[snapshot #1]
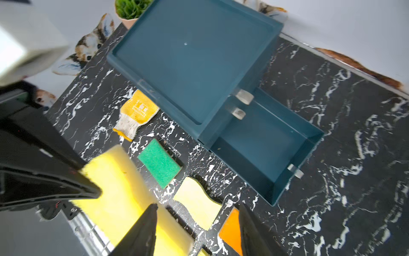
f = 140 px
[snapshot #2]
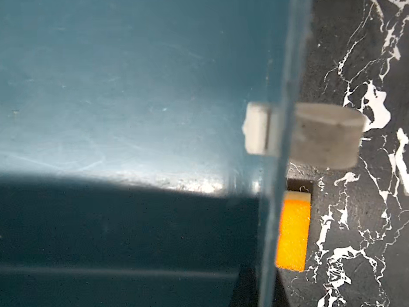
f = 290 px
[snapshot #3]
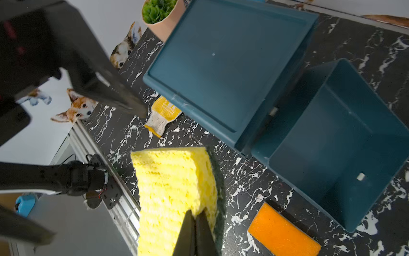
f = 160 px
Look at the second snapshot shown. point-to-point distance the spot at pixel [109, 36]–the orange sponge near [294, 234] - 22.2 cm
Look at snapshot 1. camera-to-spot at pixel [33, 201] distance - 11.6 cm
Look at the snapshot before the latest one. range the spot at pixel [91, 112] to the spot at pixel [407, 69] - 22.0 cm
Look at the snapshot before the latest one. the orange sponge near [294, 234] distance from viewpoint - 27.2 cm
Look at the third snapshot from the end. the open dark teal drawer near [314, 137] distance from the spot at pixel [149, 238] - 38.4 cm
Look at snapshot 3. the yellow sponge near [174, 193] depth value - 9.5 cm
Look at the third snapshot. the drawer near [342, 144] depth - 34.2 cm
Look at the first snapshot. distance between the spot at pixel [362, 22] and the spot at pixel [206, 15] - 37.9 cm
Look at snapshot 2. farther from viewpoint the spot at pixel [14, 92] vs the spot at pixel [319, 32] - The spot at pixel [319, 32]
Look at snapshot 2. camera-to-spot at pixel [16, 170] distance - 16.3 cm
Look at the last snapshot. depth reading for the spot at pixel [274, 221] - 34.7 cm
